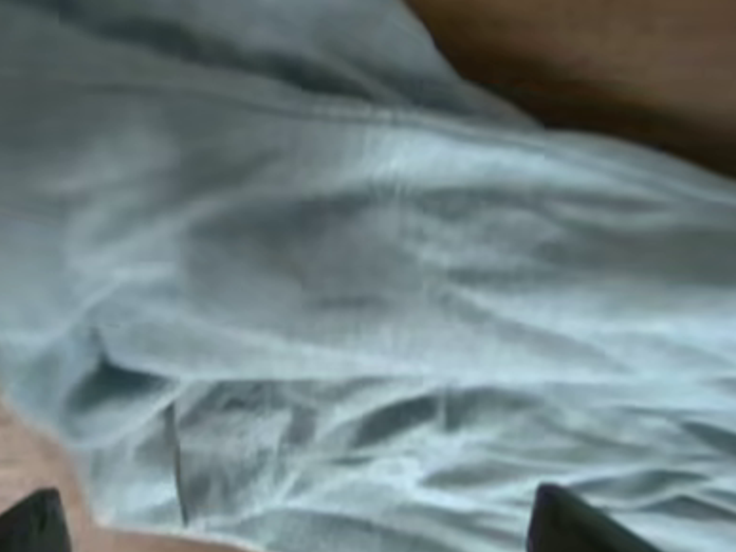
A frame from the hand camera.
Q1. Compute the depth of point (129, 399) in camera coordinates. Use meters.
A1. 0.136 meters

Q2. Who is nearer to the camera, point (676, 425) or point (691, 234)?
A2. point (691, 234)

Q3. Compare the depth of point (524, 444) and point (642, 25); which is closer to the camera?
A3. point (642, 25)

